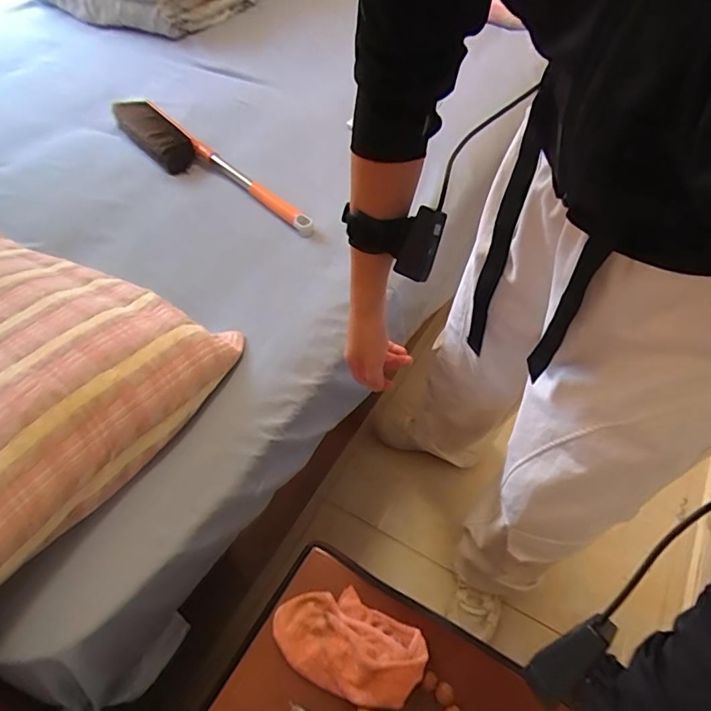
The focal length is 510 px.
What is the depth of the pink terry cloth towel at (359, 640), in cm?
51.0
